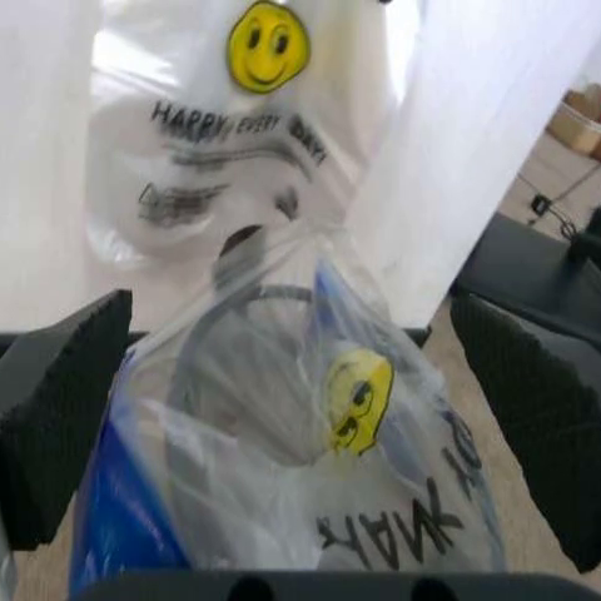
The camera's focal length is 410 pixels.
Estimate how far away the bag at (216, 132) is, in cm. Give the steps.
Physical size ≈ 26.4 cm
Edge pixels: (89, 132), (385, 132)
Size in the image = 385 − 89 = 296 px
Depth = focal length × physical size / size in the image = 410 × 26.4 / 296 = 36.6 cm
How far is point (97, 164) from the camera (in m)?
0.352
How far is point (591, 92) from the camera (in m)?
3.182
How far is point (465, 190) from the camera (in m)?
0.634
